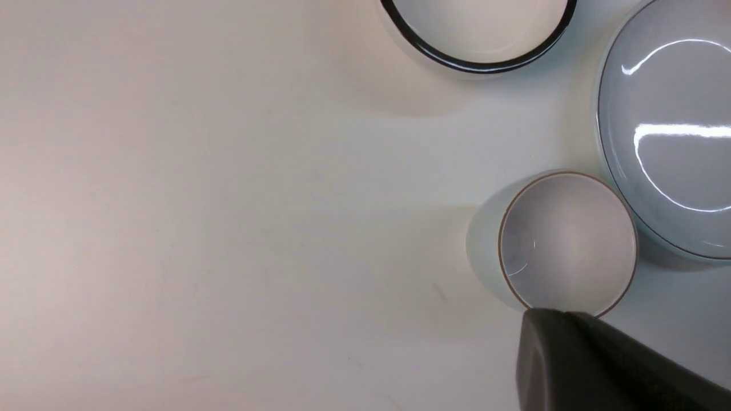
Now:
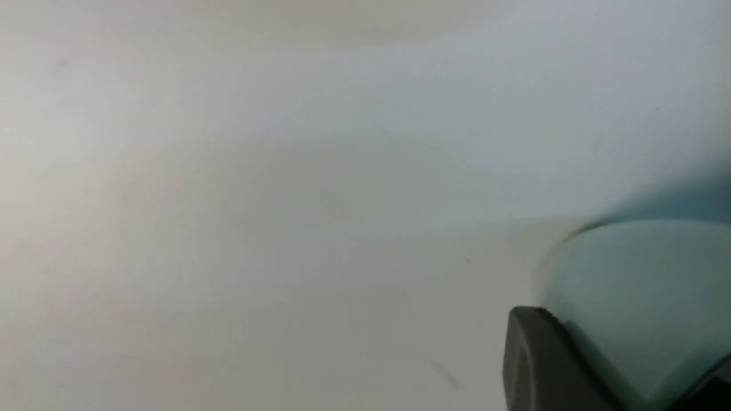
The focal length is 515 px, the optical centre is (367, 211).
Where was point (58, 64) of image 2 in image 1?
[282, 113]
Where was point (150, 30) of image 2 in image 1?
[324, 103]
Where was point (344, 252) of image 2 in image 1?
[397, 210]
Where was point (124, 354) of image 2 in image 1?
[282, 258]
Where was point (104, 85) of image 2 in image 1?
[300, 124]
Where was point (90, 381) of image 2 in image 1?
[260, 273]
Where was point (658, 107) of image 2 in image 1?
[532, 155]
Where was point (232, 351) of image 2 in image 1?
[338, 260]
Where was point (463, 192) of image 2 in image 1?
[452, 185]
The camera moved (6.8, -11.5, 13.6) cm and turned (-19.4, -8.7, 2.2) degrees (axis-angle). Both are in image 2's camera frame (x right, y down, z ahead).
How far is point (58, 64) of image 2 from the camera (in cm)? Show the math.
Match in image 1: (282, 113)
Lens distortion: small
Without the rotation = (282, 113) rotated by (19.4, 8.7, -2.2) degrees = (348, -83)
Parallax in x = 348 - 58 = 290 px
Pixels from centre = 348 - 367 = -19 px
Depth = (focal length * move right - pixels from centre * move ahead) / parallax = (515 * 6.8 - (-19) * 13.6) / 290 = (3502 - (-258.4)) / 290 = 3760.4 / 290 = 13.0 cm
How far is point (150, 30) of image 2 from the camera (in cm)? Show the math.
Match in image 1: (324, 103)
Lens distortion: small
Without the rotation = (324, 103) rotated by (19.4, 8.7, -2.2) degrees = (394, -101)
Parallax in x = 394 - 150 = 244 px
Pixels from centre = 394 - 367 = 27 px
Depth = (focal length * move right - pixels from centre * move ahead) / parallax = (515 * 6.8 - 27 * 13.6) / 244 = (3502 - 367.2) / 244 = 3134.8 / 244 = 12.8 cm
